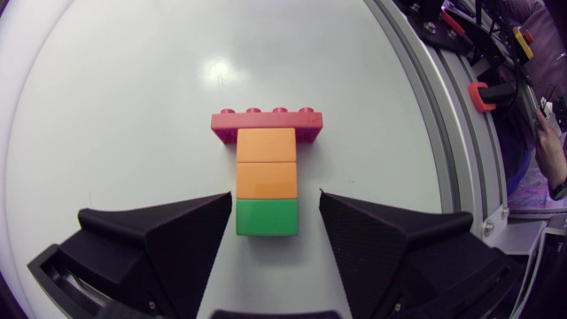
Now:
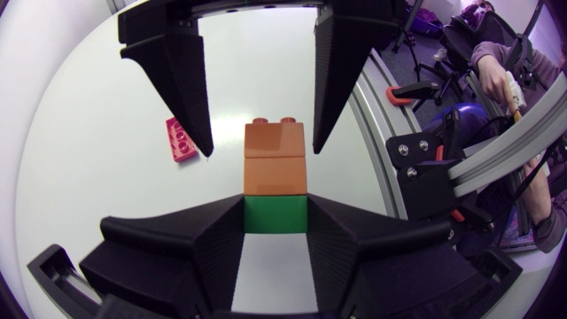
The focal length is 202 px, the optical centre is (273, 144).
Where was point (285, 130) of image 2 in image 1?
moved
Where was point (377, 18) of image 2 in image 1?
moved
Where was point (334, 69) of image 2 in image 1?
moved
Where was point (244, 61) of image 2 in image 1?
out of view
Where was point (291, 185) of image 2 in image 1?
moved
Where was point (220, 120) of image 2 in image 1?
out of view
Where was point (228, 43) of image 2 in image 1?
out of view
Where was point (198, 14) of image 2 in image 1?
out of view
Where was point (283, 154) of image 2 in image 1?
moved
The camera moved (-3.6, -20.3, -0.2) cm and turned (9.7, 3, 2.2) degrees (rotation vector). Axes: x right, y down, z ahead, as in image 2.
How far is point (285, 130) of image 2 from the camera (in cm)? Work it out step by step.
Match in image 1: it moved, so can't triangulate
Estimated depth ≈ 11.0 cm
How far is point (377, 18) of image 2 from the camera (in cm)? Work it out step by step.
Match in image 1: it moved, so can't triangulate
Estimated depth ≈ 6.5 cm
